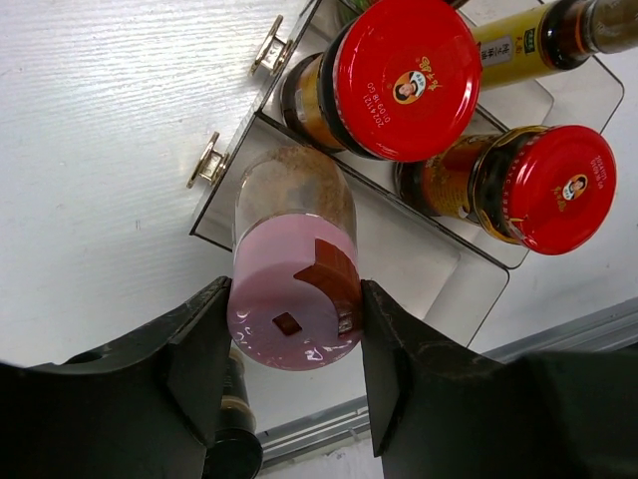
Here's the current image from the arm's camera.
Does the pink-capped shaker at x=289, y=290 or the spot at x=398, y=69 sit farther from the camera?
The spot at x=398, y=69.
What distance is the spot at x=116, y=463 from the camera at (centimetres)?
6.2 centimetres.
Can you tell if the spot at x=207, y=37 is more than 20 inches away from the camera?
No.
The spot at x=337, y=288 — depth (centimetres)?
12.5 centimetres.
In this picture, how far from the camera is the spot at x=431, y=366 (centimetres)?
6.7 centimetres.
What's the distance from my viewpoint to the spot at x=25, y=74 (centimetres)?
23.7 centimetres.
